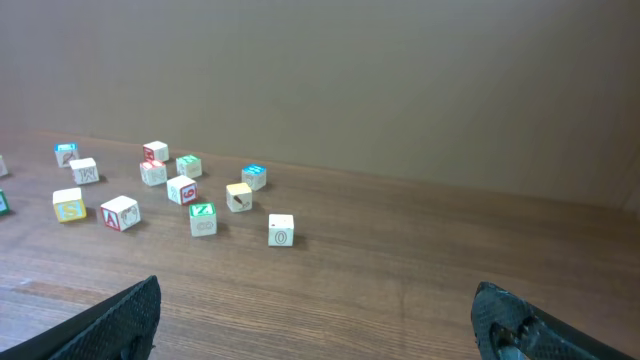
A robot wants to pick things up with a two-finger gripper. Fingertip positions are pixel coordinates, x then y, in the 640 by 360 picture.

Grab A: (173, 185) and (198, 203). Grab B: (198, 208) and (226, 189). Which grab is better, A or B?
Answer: A

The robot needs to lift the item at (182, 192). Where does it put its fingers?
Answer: [[160, 197], [203, 192]]

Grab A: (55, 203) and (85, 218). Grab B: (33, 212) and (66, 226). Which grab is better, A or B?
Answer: A

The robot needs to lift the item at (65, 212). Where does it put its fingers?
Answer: [[46, 214], [94, 206]]

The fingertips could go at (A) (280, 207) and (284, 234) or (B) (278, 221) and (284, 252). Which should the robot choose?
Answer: B

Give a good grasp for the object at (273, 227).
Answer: [[260, 235], [300, 236]]

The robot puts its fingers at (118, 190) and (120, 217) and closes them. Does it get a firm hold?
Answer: No

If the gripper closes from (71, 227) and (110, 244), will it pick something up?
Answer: No

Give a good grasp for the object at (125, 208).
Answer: [[109, 234], [147, 209]]

